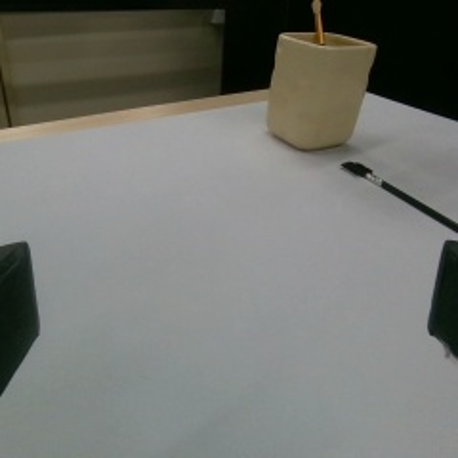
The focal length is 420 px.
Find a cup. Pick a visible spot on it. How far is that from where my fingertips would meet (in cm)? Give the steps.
Where the fingertips would meet: pixel (226, 256), depth ≈ 11.4 cm
Cup: pixel (317, 84), depth ≈ 41.9 cm
Ahead = object depth − fingertip depth = 41.9 − 11.4 = 30.5 cm
Right of the fingertips ≈ 11.9 cm
Down from the fingertips ≈ -15.4 cm
Straight-line distance = √(ahead² + right² + down²) = √(30.5² + 11.9² + (-15.4)²) = 36.2 cm
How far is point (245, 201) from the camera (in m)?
0.36
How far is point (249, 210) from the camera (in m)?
0.35
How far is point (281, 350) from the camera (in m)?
0.23
